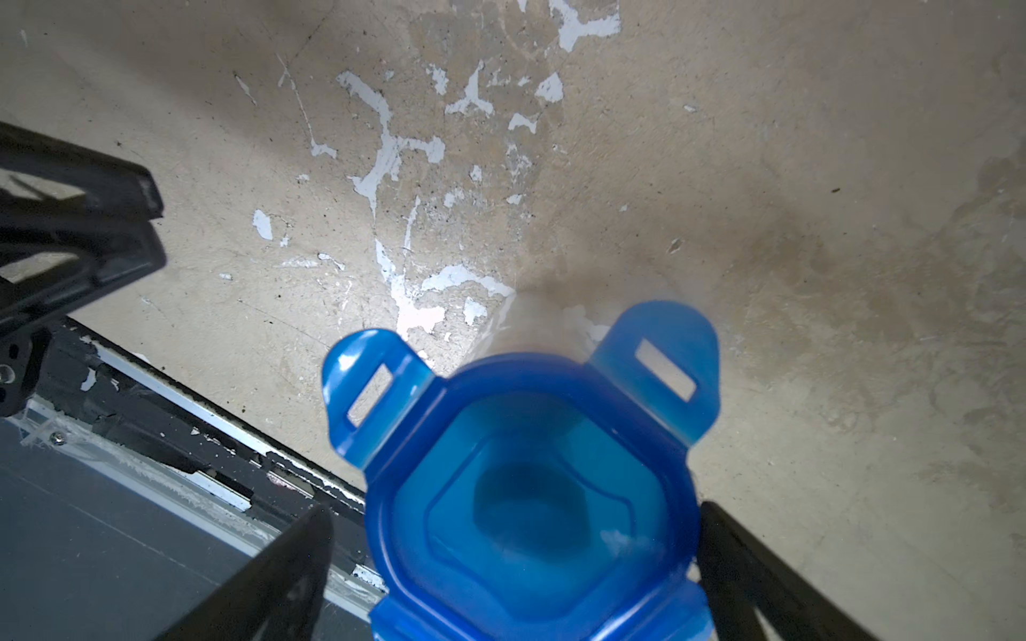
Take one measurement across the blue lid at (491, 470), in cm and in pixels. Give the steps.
Real span ≈ 8.0 cm
Edge pixels: (364, 472), (687, 469)
Apparent span = √((687 - 364)² + (472 - 469)²) = 323 px
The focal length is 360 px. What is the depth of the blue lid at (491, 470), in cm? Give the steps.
Depth = focal length · real span / apparent span = 360 · 8.0 / 323 = 8.9 cm
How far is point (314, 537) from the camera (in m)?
0.09
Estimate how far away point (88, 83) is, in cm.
21.4
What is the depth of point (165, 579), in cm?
28.4
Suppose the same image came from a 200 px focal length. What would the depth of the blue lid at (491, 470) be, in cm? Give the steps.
Depth = focal length · real span / apparent span = 200 · 8.0 / 323 = 5.0 cm
